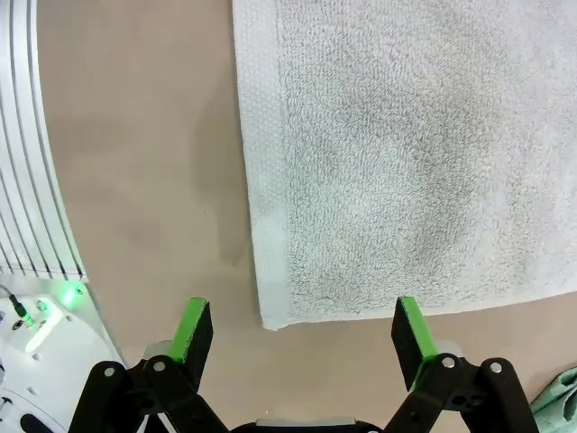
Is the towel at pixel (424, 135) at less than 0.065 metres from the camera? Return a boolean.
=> False
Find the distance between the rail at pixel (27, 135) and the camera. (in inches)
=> Its depth is about 10.3 inches.
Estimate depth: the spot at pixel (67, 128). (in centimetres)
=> Depth: 12.8 centimetres.
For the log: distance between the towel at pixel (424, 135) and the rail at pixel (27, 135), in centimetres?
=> Somewhere around 37.2 centimetres.
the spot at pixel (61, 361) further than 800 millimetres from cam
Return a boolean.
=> False
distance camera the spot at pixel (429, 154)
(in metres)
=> Depth: 0.135 metres.
